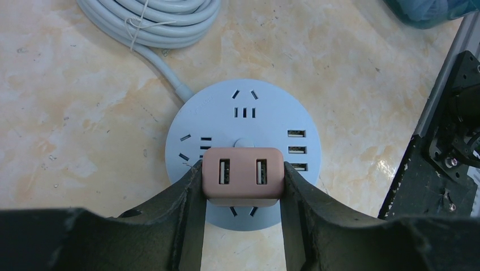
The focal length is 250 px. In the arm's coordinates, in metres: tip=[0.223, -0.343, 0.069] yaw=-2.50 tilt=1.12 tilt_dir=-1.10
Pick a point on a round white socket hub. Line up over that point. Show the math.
Round white socket hub: pixel (244, 114)
Where the gripper would land: (244, 167)
Gap right in the image ~ 0.007 m
Gap up in the image ~ 0.040 m
Image right, in the arm's axes = (cos(yaw), sin(yaw)) = (cos(-2.50), sin(-2.50)) = (-0.801, -0.598)
Image up, in the arm's axes = (-sin(yaw), cos(yaw)) = (0.598, -0.801)
Move = gap right * image right + gap up * image up = 0.007 * (-0.801, -0.598) + 0.040 * (0.598, -0.801) = (0.018, -0.036) m
Goal = tip + move = (0.223, -0.343) + (0.018, -0.036) = (0.241, -0.379) m
Distance to move = sqrt(0.018**2 + (-0.036)**2) = 0.040 m
Already lined up (within 0.02 m)? 0.040 >= 0.02, so no
